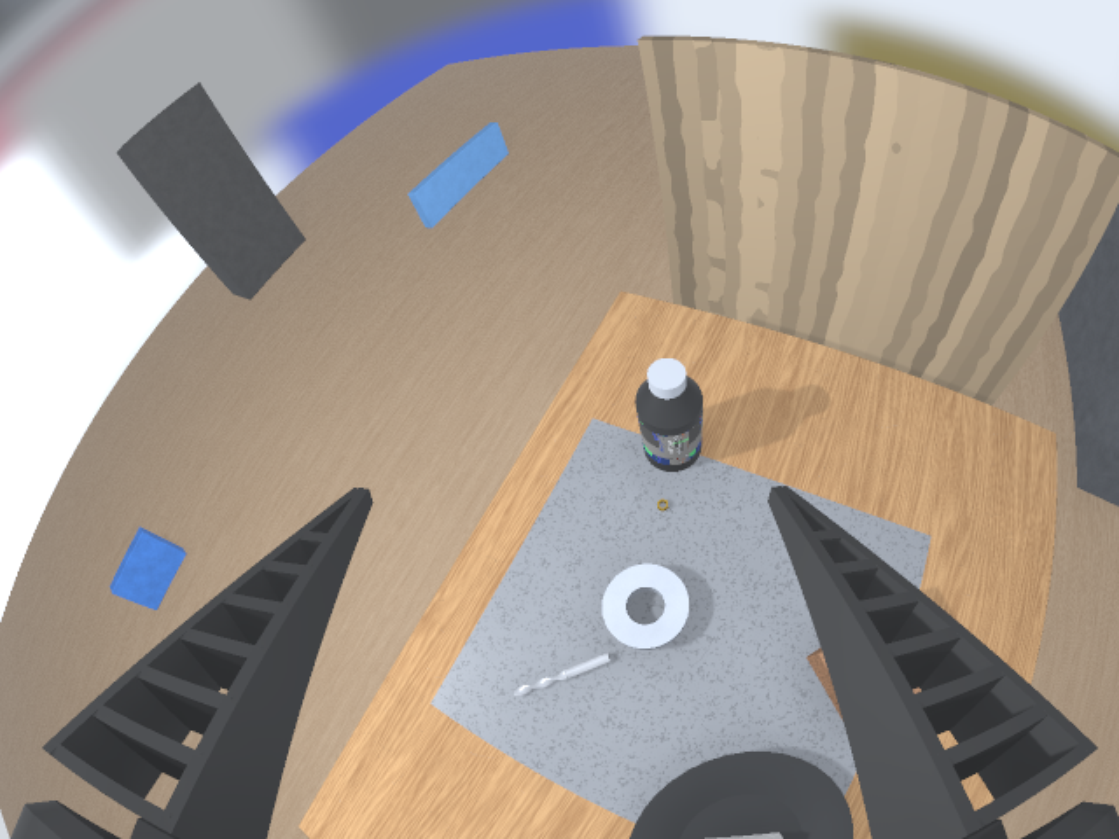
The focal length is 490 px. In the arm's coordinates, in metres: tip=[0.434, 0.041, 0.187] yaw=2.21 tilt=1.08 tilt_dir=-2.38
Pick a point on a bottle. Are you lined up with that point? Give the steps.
Bottle: pixel (670, 416)
Going straight down, the gripper lands at: (647, 628)
Offset right in the picture ≈ 0.034 m
Offset up in the picture ≈ 0.152 m
Picture right, in the arm's axes = (cos(yaw), sin(yaw)) = (cos(2.21), sin(2.21)) = (-0.597, 0.803)
Picture up, in the arm's axes = (-sin(yaw), cos(yaw)) = (-0.803, -0.597)
Move = offset right × picture right + offset up × picture up = 0.034 × (-0.597, 0.803) + 0.152 × (-0.803, -0.597) = (-0.142, -0.063) m
Target = tip + move = (0.434, 0.041) + (-0.142, -0.063) = (0.292, -0.022) m
Length of the move = √((-0.142)² + (-0.063)²) = 0.155 m
Lined up (within 0.02 m)? 0.155 ≥ 0.02, so no
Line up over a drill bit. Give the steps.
Drill bit: pixel (565, 673)
Going straight down, the gripper lands at: (647, 628)
Offset right in the picture ≈ -0.068 m
Offset up in the picture ≈ -0.035 m
Picture right, in the arm's axes = (cos(yaw), sin(yaw)) = (cos(2.21), sin(2.21)) = (-0.597, 0.803)
Picture up, in the arm's axes = (-sin(yaw), cos(yaw)) = (-0.803, -0.597)
Move = offset right × picture right + offset up × picture up = -0.068 × (-0.597, 0.803) + (-0.035) × (-0.803, -0.597) = (0.069, -0.034) m
Target = tip + move = (0.434, 0.041) + (0.069, -0.034) = (0.503, 0.007) m
Length of the move = √(0.069² + (-0.034)²) = 0.077 m
Lined up before the move (within 0.02 m)? 0.077 ≥ 0.02, so no
